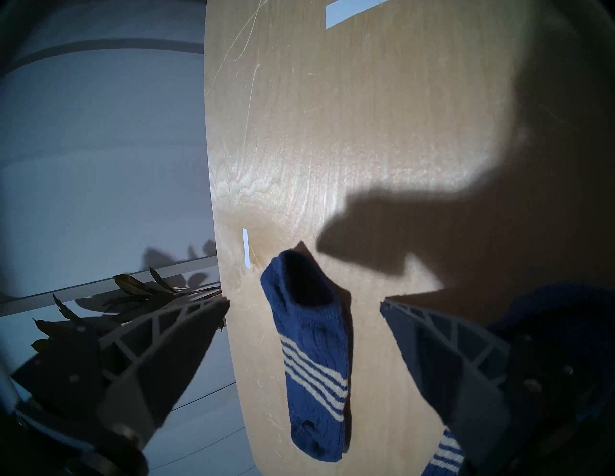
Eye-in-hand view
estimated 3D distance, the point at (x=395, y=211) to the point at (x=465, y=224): 3 cm
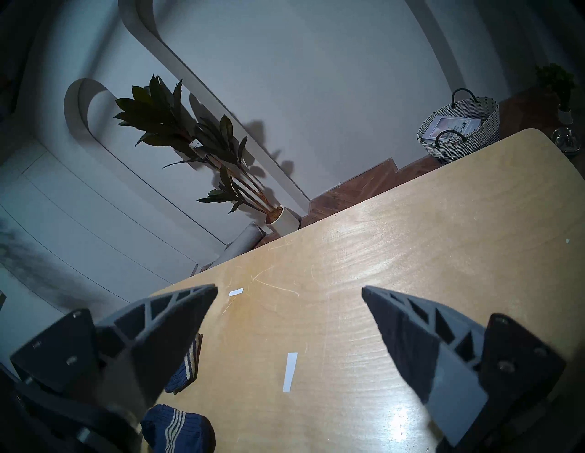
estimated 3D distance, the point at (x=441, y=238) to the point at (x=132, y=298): 269 cm
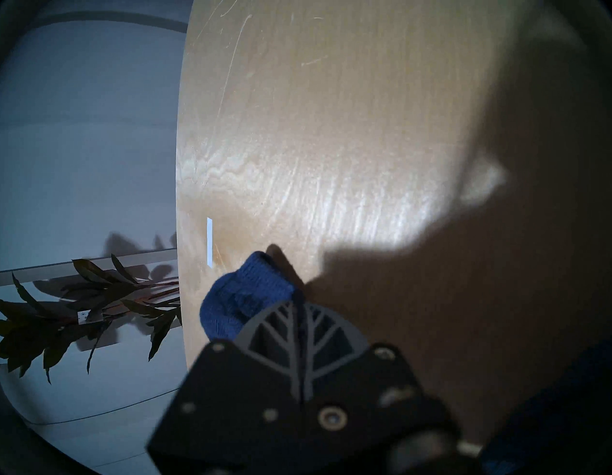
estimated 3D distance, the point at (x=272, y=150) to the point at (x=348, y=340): 10 cm
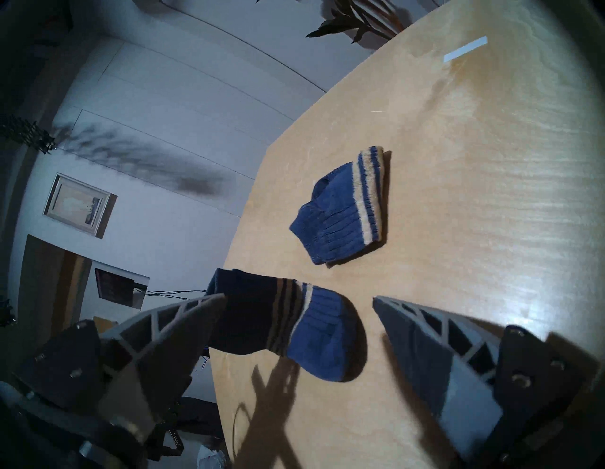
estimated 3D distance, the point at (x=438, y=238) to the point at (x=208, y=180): 230 cm
